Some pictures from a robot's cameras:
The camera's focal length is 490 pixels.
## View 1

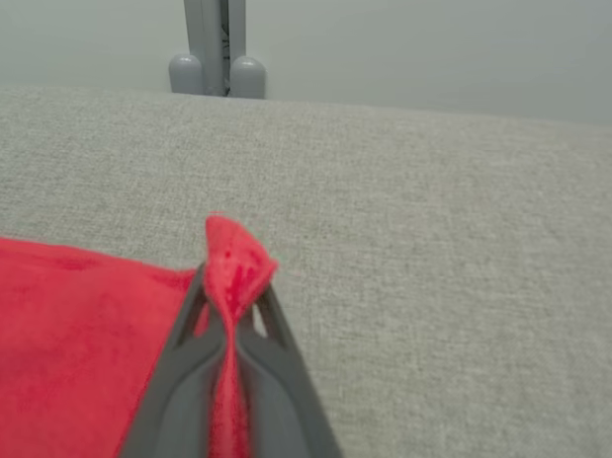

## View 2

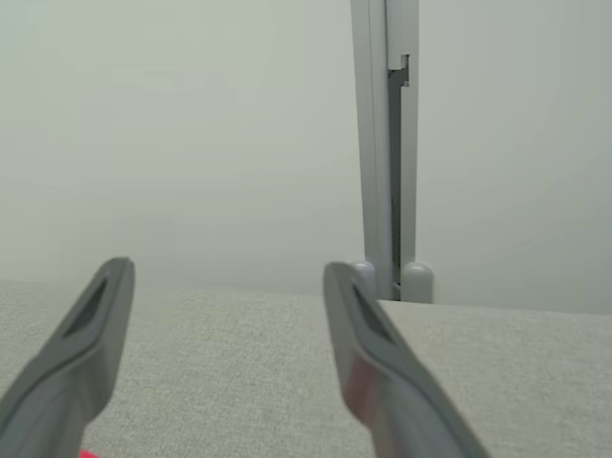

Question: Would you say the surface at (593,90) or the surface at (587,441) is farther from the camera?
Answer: The surface at (593,90)

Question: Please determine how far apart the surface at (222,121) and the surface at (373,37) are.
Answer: 20.9 cm

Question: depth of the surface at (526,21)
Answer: 50.6 cm

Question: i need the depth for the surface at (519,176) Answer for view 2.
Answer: 57.4 cm

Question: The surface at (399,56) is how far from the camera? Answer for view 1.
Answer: 51.0 cm

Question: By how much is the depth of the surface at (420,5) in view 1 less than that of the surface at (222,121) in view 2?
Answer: 15.3 cm

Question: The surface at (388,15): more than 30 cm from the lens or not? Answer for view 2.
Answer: Yes

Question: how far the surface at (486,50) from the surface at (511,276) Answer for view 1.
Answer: 38.9 cm

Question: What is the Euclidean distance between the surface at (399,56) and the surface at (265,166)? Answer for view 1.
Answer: 34.9 cm

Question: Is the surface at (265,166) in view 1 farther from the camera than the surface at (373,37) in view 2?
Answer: No

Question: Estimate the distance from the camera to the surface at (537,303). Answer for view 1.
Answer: 16.9 cm

